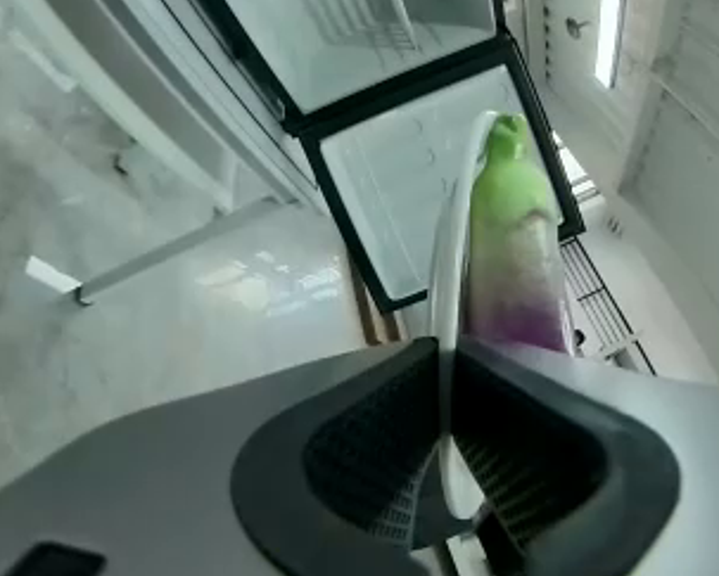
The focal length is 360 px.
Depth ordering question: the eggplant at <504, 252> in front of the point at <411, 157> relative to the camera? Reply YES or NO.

YES

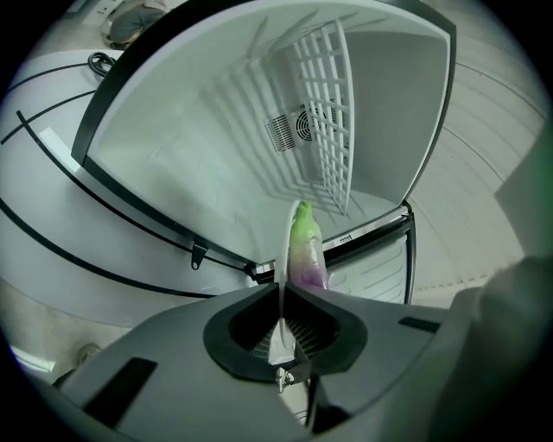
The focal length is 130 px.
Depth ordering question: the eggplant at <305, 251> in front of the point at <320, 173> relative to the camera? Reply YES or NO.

YES

